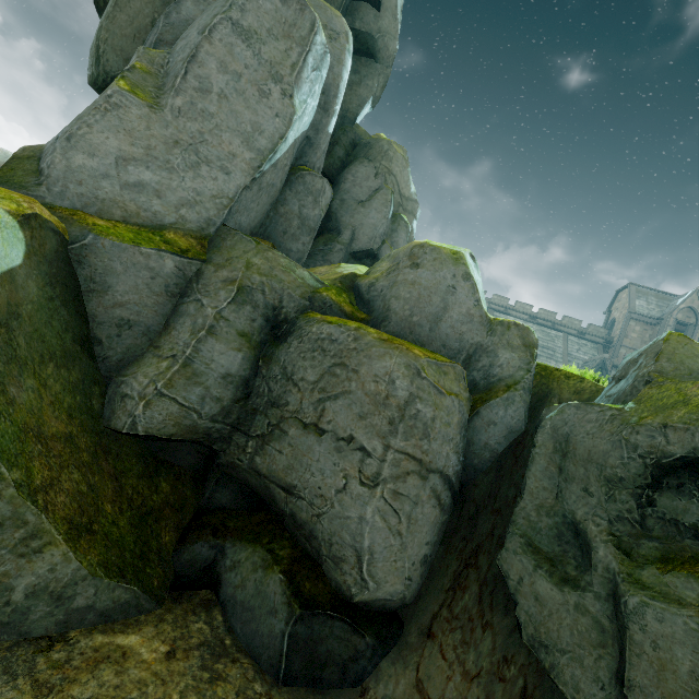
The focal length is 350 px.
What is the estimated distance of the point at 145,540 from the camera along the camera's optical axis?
6.26 meters

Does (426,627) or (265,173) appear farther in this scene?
(265,173)

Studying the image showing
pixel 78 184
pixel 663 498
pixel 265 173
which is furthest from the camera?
pixel 265 173

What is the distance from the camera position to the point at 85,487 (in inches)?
222

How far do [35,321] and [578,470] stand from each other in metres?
8.95

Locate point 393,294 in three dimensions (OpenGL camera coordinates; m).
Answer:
(1.00, 1.24, -7.87)

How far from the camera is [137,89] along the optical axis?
25.8ft

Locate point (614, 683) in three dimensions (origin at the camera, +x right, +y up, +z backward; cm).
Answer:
(313, -395, -414)

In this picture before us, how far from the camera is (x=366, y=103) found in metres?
15.7

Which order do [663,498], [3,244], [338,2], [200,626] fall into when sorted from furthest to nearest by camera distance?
[338,2] > [200,626] > [3,244] > [663,498]

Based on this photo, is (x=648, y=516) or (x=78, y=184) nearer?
(x=648, y=516)

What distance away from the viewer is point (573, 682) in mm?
4438

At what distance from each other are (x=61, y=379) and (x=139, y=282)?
2.25 metres

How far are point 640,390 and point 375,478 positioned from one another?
4.42 metres

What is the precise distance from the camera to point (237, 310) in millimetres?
7031

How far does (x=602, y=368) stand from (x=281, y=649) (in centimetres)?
4103

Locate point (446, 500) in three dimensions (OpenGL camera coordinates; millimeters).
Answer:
(1913, -2994, -6918)

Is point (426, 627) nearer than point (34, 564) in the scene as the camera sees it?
No

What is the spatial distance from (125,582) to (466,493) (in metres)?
6.27

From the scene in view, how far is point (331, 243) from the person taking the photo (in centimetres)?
1375

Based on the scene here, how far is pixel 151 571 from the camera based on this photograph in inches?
238

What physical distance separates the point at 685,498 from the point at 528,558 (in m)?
2.28

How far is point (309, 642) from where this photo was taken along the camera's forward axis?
573cm
